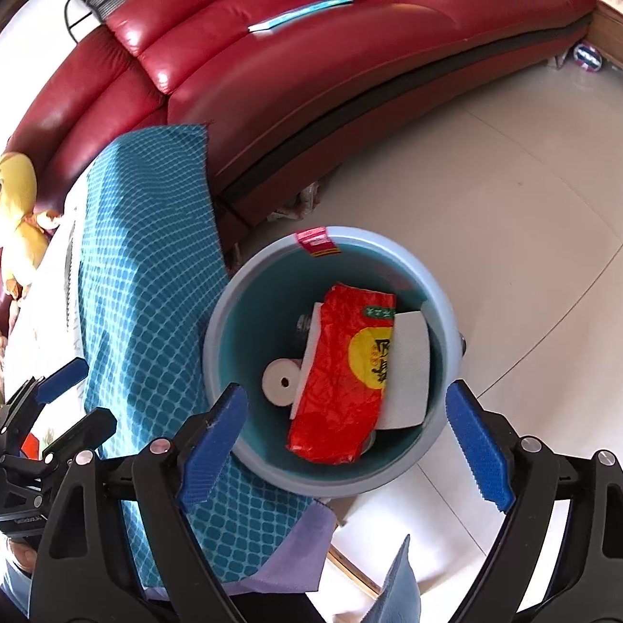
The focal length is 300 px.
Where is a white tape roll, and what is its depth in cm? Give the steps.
Position in the image: (282, 380)
Opposite edges: (274, 405), (285, 358)
Apparent size = √((285 - 274)² + (405 - 358)²) = 48 px
Actual size ≈ 5.4 cm
Distance from the camera = focal length × actual size / apparent size = 300 × 5.4 / 48 = 33.8 cm
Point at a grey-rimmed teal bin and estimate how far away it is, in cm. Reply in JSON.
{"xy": [255, 268], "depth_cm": 27.5}
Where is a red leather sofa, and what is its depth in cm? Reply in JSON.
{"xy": [303, 81], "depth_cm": 44.5}
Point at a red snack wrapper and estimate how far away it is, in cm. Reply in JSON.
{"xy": [346, 378], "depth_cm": 29.2}
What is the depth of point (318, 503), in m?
0.266
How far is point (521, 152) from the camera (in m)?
0.675
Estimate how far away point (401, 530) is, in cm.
52.5
